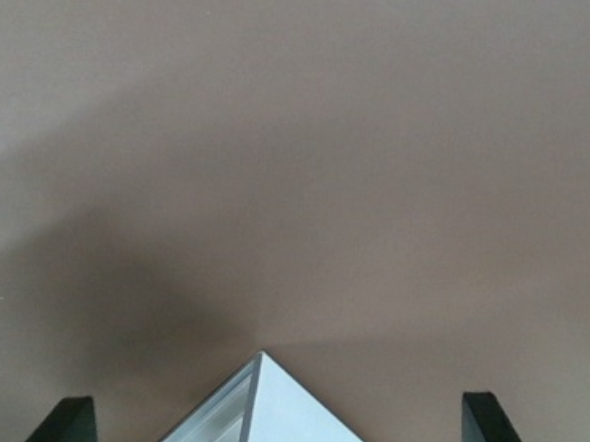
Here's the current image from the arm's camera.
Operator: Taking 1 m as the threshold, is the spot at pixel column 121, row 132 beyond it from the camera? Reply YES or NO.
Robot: NO
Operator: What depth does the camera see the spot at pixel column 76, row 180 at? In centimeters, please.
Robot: 57.2 cm
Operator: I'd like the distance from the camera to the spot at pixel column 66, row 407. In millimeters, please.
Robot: 146 mm
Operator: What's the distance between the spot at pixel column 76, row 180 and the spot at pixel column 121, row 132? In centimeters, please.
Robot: 6.4 cm
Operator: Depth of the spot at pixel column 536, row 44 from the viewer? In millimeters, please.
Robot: 506 mm
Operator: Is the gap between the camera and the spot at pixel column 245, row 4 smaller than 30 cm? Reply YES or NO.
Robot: NO
